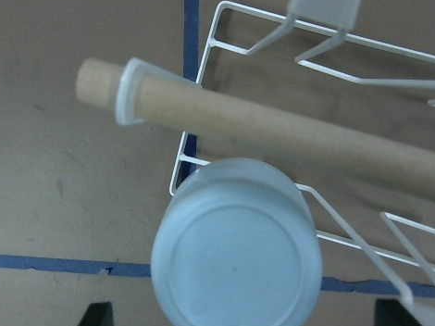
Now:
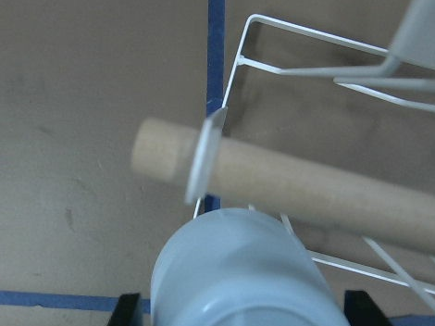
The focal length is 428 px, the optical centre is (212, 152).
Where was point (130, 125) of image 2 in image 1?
hidden
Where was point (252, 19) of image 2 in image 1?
[221, 5]
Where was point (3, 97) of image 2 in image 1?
[2, 78]
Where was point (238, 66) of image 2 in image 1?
[210, 47]
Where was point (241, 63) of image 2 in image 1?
[212, 45]
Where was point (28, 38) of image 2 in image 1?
[24, 24]
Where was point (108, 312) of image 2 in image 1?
[94, 275]
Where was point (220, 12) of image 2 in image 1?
[195, 0]
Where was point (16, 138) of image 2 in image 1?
[13, 115]
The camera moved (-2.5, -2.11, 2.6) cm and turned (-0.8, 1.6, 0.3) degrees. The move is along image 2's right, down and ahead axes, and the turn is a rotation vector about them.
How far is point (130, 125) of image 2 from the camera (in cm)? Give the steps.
Match in image 1: hidden, so can't triangulate
Depth ≈ 27.0 cm
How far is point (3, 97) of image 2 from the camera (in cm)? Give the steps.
Match in image 1: (2, 78)
Lens distortion: small
With the camera's turn undone = (2, 78) rotated by (0.8, -1.6, -0.3) degrees = (-14, 72)
Shift in y = 72 - 97 = -25 px
Pixels from centre = 72 - 152 = -80 px
Depth = (focal length · move down - pixels from centre · move ahead) / shift = (428 · (-2.11) - (-80) · 2.6) / (-25) = (-903.08 - (-208)) / (-25) = -695.08 / (-25) = 27.8 cm
